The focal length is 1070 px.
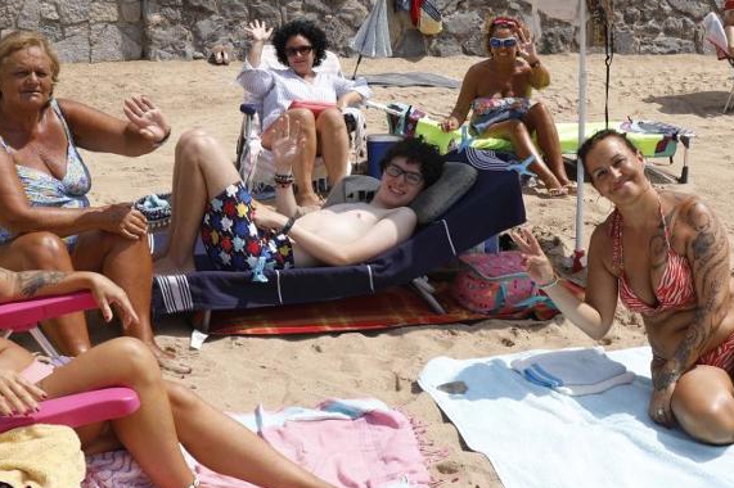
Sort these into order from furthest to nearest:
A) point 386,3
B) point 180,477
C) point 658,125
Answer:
point 386,3
point 658,125
point 180,477

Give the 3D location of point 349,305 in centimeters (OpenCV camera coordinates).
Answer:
(-8, 28, 492)

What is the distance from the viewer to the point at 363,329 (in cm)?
467

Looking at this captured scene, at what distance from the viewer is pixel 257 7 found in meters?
12.1

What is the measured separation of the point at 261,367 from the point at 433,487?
3.94 feet

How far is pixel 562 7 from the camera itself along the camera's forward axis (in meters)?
5.22

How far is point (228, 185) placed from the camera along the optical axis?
4641 mm

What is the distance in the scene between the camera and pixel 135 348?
9.31 ft

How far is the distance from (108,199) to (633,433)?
13.5ft

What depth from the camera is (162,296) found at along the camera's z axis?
179 inches

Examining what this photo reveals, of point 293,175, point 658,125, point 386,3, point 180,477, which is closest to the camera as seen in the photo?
point 180,477

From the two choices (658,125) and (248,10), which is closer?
(658,125)

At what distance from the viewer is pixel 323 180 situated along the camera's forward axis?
663cm

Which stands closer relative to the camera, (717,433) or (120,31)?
(717,433)

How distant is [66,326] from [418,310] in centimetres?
166

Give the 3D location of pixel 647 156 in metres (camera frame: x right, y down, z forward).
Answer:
(1.93, -0.61, 7.30)

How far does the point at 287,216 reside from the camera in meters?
5.46

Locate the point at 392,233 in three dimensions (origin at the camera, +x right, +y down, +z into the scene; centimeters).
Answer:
(12, -5, 475)

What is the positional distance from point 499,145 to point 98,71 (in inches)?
222

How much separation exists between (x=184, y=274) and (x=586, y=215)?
280cm

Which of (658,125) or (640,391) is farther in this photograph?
(658,125)

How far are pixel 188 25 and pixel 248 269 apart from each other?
313 inches

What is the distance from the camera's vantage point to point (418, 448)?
11.6 ft
